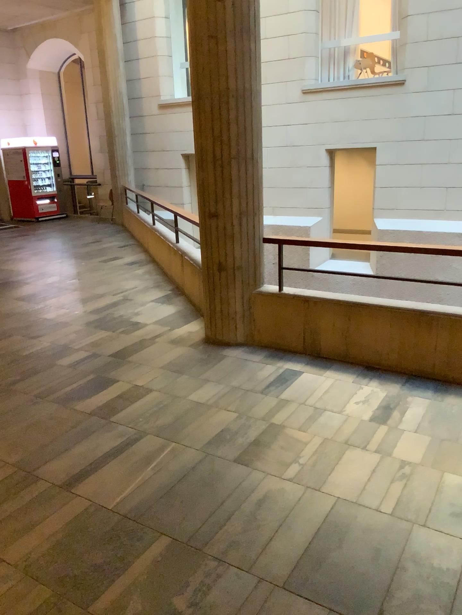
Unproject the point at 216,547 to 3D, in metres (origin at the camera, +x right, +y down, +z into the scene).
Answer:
(-0.06, 1.04, 2.14)

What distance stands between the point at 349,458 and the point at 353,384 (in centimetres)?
92

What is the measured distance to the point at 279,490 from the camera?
249 cm

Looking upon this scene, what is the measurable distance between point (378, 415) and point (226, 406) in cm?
95

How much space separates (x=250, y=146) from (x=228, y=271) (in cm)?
99

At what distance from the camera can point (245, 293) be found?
421cm

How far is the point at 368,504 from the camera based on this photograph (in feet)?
7.78

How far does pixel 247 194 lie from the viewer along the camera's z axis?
4.02 meters

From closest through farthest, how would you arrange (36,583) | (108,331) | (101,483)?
(36,583), (101,483), (108,331)

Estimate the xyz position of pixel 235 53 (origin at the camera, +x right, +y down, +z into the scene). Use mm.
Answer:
(42, -1789, 3684)

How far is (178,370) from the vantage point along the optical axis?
390cm

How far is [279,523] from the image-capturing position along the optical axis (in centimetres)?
227

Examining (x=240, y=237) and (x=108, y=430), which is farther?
(x=240, y=237)

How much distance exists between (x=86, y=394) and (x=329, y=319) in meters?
1.88

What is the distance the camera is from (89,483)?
2594 millimetres

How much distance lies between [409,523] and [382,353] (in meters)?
1.67

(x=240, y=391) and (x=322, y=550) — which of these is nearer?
(x=322, y=550)

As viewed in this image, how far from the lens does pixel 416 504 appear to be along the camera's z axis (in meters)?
2.36

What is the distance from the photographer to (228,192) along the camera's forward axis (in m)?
3.96

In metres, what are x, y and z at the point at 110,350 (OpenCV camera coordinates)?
(-1.01, 0.42, 4.31)

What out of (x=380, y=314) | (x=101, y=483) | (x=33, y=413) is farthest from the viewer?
(x=380, y=314)

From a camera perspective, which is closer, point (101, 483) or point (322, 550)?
point (322, 550)

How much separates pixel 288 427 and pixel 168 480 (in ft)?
2.68
